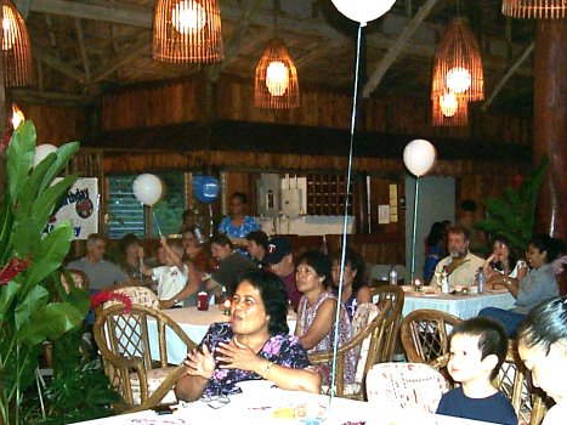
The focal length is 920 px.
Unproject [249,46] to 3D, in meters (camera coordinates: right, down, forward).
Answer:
(-0.46, -2.27, 12.65)

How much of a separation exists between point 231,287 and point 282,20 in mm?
8604

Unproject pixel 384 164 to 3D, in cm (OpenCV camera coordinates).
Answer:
(156, -74, 1431)

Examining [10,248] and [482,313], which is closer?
[10,248]

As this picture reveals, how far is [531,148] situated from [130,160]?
7.56 metres

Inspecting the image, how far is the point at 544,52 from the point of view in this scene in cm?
902

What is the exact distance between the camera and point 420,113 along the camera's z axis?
51.0 ft

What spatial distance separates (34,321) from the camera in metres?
3.89

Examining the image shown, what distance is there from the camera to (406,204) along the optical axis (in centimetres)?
1549

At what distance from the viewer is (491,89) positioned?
1598cm

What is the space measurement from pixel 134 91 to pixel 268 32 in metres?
2.35

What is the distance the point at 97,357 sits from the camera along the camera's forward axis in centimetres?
785

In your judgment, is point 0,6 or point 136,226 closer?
point 0,6

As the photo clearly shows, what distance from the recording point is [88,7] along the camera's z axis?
10562 millimetres

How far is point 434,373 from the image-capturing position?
379 cm

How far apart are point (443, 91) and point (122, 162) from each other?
5.43 meters

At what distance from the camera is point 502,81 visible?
1546 cm

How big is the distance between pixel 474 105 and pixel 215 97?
5774 millimetres

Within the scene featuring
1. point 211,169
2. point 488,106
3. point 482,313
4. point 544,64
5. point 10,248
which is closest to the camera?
point 10,248

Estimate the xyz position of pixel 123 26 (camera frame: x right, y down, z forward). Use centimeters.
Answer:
(-213, -248, 1233)

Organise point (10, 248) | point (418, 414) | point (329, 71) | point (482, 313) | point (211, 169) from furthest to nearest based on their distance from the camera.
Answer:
1. point (329, 71)
2. point (211, 169)
3. point (482, 313)
4. point (10, 248)
5. point (418, 414)

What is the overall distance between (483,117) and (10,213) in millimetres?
13820

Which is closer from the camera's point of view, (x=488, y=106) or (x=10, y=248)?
(x=10, y=248)
